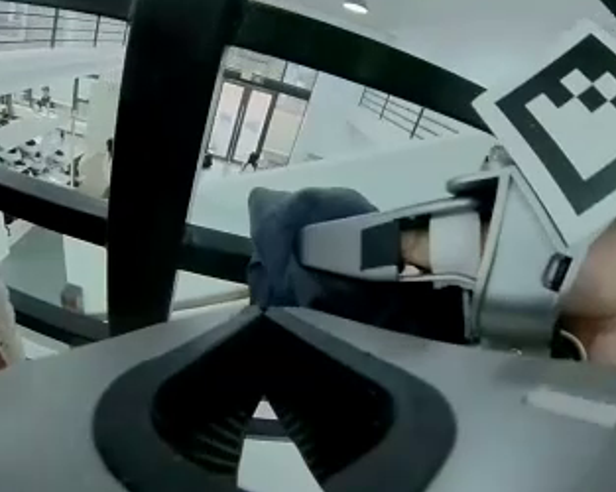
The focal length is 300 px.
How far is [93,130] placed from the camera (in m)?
6.25

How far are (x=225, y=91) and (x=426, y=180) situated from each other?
22.313 ft

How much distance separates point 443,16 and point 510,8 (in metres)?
1.51

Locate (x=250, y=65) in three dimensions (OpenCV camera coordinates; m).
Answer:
(-1.401, -4.632, 6.634)

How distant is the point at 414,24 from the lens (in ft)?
15.66

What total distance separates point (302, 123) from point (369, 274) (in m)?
8.31

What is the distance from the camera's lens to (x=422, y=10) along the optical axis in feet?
14.37

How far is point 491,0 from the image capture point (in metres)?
2.97

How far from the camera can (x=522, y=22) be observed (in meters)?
2.67

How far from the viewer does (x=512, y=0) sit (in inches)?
104.59

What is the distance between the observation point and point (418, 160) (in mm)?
1863

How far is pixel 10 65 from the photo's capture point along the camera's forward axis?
181.7cm

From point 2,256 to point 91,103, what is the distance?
16.723 ft

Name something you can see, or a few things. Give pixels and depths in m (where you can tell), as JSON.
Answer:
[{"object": "cloth", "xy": [288, 235], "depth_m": 0.188}, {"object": "post", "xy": [195, 4]}]

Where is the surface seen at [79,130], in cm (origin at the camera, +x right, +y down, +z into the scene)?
(-625.0, -288.0, 625.2)
